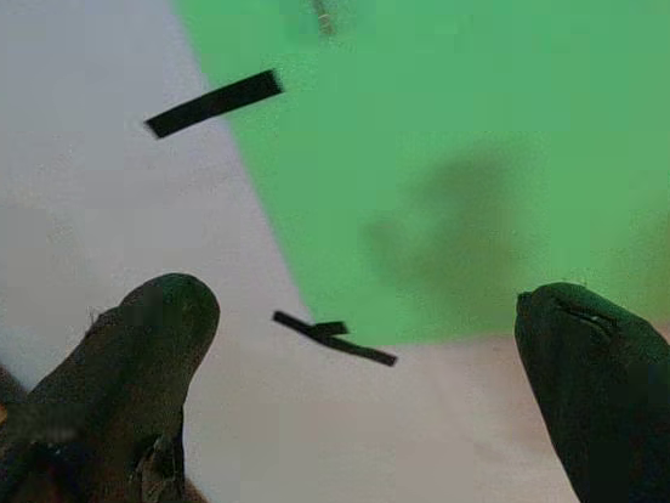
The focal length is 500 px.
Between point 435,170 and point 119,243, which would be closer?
point 435,170

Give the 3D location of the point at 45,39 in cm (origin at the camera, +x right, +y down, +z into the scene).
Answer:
(-20.2, -14.8, 33.9)

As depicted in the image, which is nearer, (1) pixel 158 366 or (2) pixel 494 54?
(1) pixel 158 366

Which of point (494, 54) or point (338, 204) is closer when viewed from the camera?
point (494, 54)

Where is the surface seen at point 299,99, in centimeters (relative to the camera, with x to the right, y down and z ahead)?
(-2.4, -10.2, 33.2)

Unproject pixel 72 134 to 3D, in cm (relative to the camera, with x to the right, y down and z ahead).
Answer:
(-20.6, -9.2, 38.1)

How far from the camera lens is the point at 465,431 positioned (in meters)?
0.501

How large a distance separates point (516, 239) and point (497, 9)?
157mm

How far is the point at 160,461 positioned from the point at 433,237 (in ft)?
1.057

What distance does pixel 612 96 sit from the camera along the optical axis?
0.970 ft

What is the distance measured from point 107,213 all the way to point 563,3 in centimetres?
37.0

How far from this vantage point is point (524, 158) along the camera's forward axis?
0.328 m

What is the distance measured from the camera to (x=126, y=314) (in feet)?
0.259

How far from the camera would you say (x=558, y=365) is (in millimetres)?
83

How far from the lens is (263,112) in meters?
0.342

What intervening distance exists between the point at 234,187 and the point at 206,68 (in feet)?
0.296

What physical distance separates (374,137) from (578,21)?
5.28 inches

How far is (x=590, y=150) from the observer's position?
316 mm

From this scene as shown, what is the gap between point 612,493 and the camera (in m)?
0.067

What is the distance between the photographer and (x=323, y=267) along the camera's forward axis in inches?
16.28

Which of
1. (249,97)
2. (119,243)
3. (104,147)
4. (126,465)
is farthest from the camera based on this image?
(119,243)

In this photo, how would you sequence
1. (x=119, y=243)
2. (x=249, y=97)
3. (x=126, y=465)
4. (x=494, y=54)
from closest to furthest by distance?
(x=126, y=465) → (x=494, y=54) → (x=249, y=97) → (x=119, y=243)

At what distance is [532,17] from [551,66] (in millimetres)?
31
